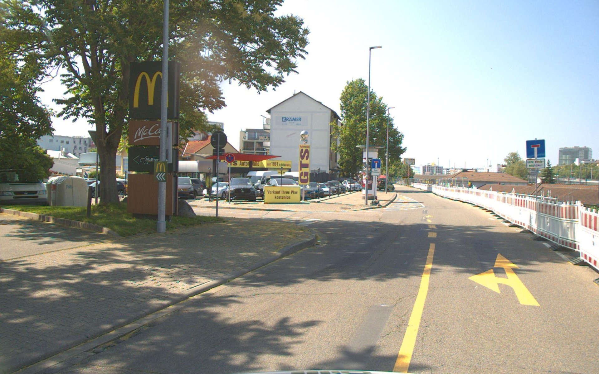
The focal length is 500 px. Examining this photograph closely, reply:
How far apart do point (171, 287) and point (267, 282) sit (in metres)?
1.60

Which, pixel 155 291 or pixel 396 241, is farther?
pixel 396 241

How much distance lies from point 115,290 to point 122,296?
0.23 m

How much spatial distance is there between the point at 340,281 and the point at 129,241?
537 cm

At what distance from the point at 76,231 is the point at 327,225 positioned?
857 centimetres

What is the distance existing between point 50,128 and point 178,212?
12.3 m

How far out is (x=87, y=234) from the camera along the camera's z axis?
39.0ft

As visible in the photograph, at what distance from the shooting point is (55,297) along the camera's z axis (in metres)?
6.35

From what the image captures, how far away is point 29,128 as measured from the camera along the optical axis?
852 inches

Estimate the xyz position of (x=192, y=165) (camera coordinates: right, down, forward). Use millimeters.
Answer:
(-12954, -2044, 58550)

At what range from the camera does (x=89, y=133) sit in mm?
23207

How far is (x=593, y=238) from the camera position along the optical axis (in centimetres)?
932

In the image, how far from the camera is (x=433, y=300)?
701 centimetres

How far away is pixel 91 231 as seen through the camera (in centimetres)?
1258

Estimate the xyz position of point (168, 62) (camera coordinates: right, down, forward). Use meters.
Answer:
(-3.51, -3.00, 13.01)

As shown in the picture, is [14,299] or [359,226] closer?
[14,299]

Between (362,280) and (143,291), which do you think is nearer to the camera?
(143,291)

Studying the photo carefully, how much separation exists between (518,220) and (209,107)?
11.4m

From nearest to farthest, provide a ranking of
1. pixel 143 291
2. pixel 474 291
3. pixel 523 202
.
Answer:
pixel 143 291 < pixel 474 291 < pixel 523 202

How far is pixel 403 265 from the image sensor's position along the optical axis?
32.4 ft

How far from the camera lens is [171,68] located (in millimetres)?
14082

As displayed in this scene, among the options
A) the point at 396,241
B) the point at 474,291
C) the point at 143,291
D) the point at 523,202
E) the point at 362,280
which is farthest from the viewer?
the point at 523,202

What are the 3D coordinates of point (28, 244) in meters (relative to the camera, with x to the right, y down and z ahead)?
(-5.59, 1.18, 10.22)
